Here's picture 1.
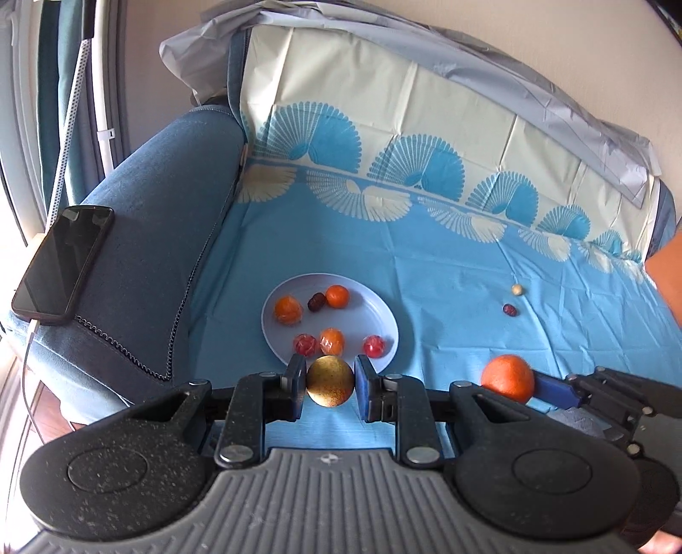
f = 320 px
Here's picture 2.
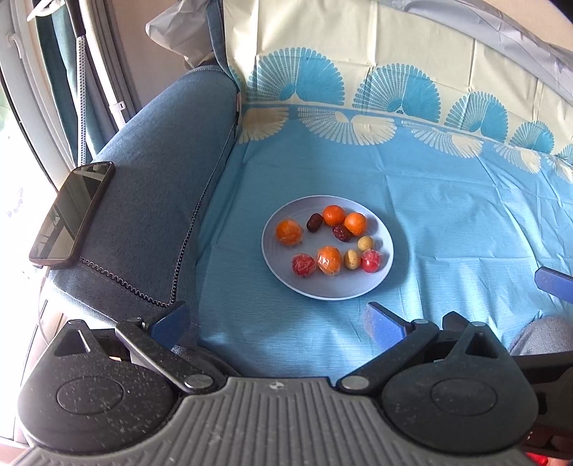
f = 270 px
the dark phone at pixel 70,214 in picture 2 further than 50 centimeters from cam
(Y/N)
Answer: N.
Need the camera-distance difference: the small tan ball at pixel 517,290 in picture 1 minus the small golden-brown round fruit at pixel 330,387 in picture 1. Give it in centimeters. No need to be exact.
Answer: The small tan ball at pixel 517,290 in picture 1 is 48 centimeters farther back.
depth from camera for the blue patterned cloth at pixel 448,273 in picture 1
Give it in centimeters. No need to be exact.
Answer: About 61 centimeters from the camera.
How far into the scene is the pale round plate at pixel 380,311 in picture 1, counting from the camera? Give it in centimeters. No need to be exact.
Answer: It's roughly 48 centimeters from the lens.
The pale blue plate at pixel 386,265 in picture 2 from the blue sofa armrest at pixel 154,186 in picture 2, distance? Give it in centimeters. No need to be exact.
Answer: About 34 centimeters, straight-line.
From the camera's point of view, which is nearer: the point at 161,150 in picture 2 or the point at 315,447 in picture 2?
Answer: That would be the point at 315,447 in picture 2.
